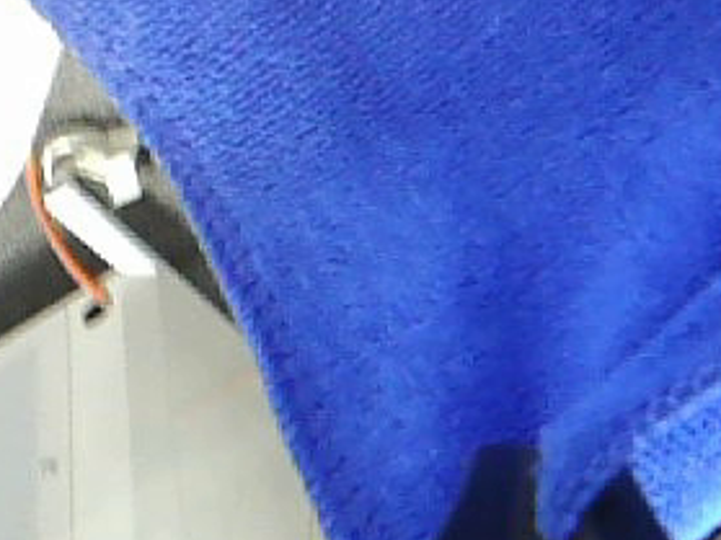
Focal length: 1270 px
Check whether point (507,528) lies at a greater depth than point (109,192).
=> No.
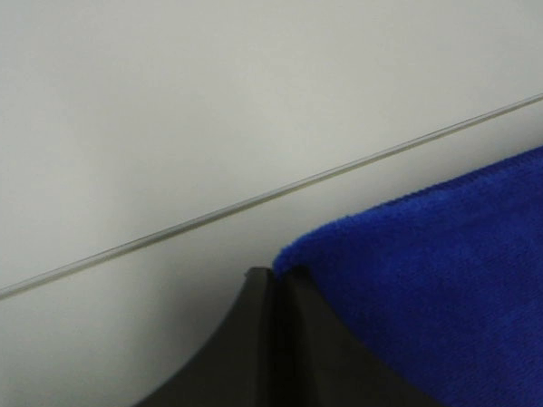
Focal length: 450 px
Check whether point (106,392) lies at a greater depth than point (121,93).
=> No.
